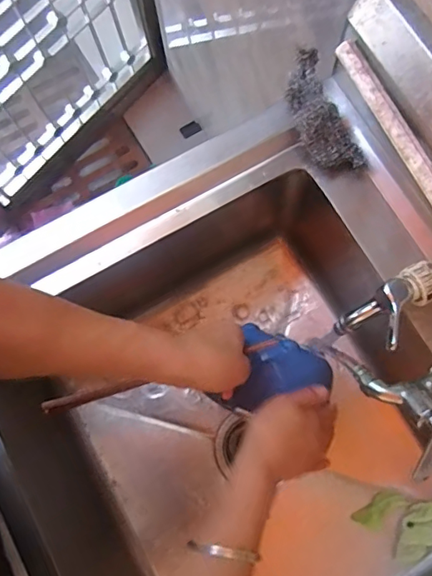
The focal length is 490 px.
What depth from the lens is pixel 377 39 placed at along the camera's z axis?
1.473ft

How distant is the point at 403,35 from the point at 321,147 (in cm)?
12.8

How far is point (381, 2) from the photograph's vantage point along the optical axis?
43.5cm

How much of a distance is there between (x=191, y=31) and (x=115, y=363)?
119.6 centimetres

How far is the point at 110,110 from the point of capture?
4.524 ft

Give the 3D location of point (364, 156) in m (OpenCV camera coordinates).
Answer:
(0.163, -0.144, 0.527)

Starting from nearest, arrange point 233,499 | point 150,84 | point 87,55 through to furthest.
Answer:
point 233,499, point 87,55, point 150,84

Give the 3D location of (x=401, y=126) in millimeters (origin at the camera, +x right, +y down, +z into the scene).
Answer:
(176, -153, 453)

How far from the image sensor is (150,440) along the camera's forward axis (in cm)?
70.4

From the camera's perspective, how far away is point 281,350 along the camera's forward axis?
21.43 inches

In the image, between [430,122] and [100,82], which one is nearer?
[430,122]

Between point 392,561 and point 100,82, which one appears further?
point 100,82

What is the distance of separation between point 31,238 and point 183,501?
0.40 meters

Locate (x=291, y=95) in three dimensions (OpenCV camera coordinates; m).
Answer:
(0.083, -0.212, 0.533)

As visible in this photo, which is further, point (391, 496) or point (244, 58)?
point (244, 58)

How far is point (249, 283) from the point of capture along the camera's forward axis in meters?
0.74

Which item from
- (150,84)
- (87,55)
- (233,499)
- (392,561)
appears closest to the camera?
(233,499)

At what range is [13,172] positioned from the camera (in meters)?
1.27

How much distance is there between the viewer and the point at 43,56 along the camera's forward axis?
1.08m

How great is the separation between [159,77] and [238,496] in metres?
1.26

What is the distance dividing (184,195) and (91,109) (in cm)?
93.0

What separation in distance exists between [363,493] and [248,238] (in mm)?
394

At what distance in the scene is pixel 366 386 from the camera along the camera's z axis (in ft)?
1.49
